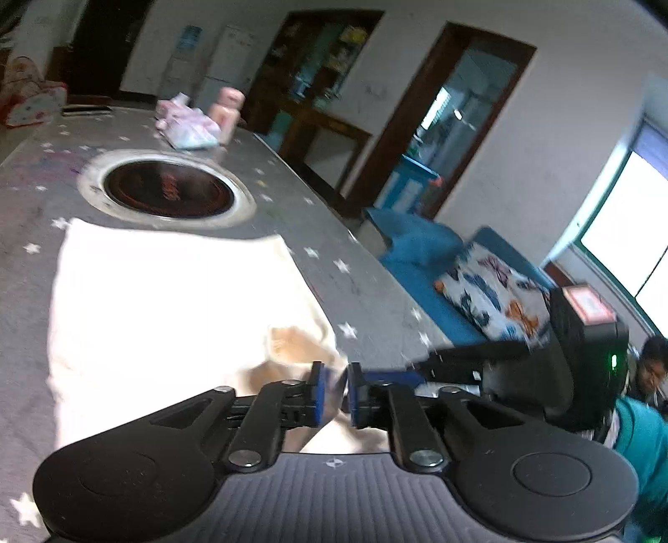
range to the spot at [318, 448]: 216 mm
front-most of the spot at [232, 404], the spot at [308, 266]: The spot at [232, 404]
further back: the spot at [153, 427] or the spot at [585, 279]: The spot at [585, 279]
